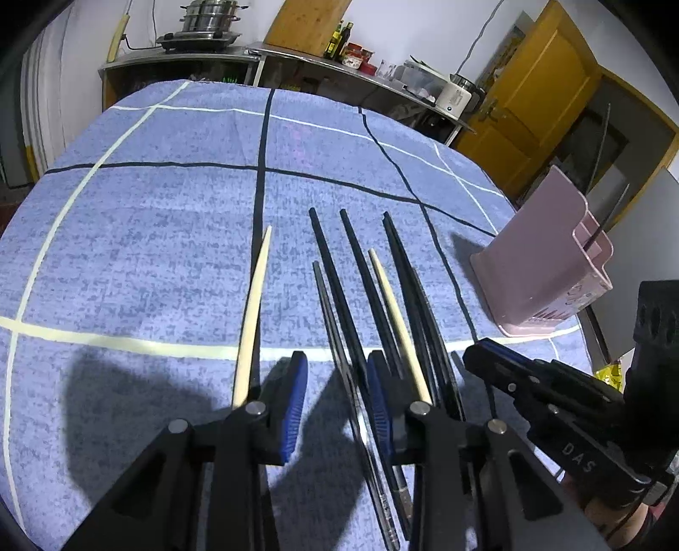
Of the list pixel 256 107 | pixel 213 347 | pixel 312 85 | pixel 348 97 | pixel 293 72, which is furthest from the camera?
pixel 348 97

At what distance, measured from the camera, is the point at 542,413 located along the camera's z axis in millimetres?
80

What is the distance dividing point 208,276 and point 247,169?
11.5 cm

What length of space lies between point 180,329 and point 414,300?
15.2 cm

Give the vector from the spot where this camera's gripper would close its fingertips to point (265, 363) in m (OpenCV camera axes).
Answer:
(-0.035, 0.001, -0.008)

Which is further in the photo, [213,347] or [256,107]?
[256,107]

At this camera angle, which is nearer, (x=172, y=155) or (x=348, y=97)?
(x=172, y=155)

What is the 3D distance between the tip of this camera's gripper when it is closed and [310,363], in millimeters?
13

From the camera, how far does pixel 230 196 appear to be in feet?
0.568

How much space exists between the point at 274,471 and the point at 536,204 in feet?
0.895

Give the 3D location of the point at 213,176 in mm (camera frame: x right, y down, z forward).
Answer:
(-98, -92, 178)

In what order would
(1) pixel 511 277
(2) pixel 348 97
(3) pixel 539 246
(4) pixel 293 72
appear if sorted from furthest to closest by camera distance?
(2) pixel 348 97
(4) pixel 293 72
(1) pixel 511 277
(3) pixel 539 246

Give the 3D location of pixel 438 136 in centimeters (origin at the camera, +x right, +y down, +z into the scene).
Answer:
(60.2, -90.4, 124.8)

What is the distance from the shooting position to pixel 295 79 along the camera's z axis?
101.2cm

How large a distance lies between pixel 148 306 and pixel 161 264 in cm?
2.8

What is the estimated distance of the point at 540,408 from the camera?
0.084 m

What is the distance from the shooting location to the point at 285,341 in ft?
0.436

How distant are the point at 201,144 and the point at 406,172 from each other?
0.245 m

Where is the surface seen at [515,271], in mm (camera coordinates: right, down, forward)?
(164, -17, 197)

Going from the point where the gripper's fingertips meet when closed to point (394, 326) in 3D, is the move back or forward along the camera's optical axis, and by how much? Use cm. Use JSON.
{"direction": "forward", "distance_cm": 3.2}

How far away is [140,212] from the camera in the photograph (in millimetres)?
136

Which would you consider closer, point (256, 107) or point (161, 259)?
point (161, 259)

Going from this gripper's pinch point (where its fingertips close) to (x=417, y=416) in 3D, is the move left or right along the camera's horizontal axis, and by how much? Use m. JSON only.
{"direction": "right", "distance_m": 0.026}

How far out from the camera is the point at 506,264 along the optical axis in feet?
0.683

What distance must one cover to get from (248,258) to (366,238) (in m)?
0.094

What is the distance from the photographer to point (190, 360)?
107 millimetres

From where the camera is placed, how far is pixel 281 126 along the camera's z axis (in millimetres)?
269
